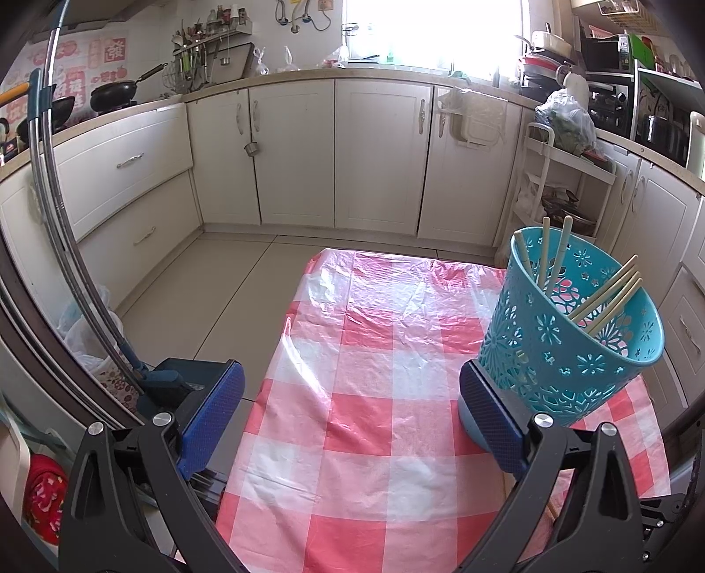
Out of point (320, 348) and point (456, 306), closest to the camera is point (320, 348).
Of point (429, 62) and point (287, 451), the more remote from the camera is point (429, 62).
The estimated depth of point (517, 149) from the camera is 0.83 metres.
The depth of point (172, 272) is 1.07 metres.
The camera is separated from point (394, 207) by 1.10 metres.
